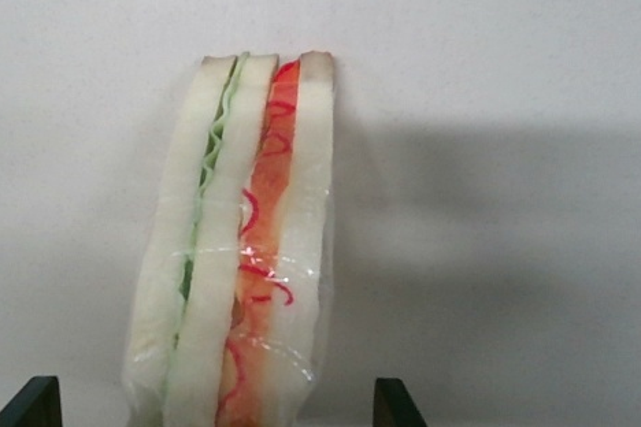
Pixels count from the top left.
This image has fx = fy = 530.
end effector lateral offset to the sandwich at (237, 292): Right 6 mm
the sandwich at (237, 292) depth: 135 mm
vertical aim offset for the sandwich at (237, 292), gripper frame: Up 37 mm
